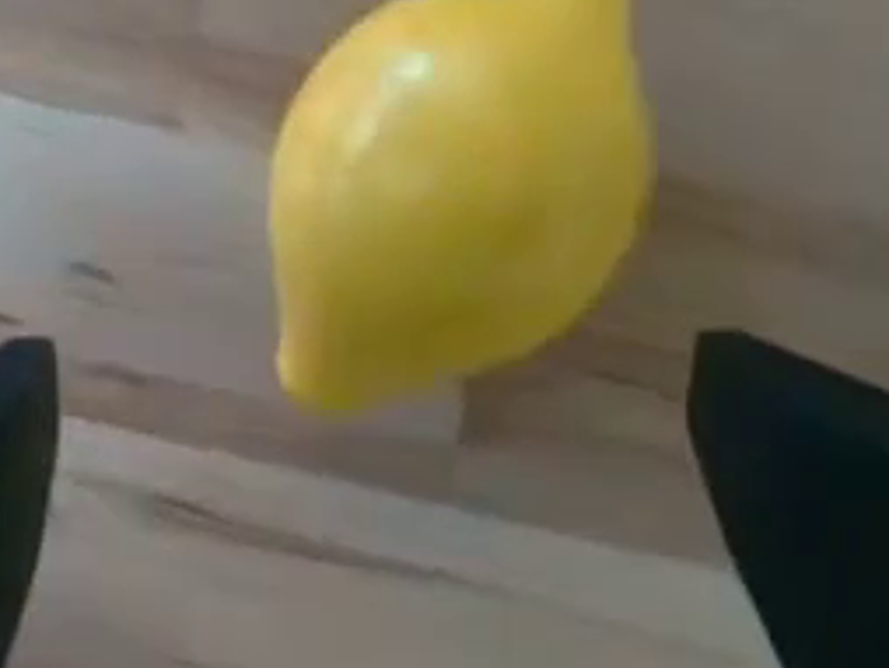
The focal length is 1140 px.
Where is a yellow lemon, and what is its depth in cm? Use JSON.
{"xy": [463, 148], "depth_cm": 12.9}
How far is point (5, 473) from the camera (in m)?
0.089
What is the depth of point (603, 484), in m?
0.168
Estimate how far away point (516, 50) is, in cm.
12.9
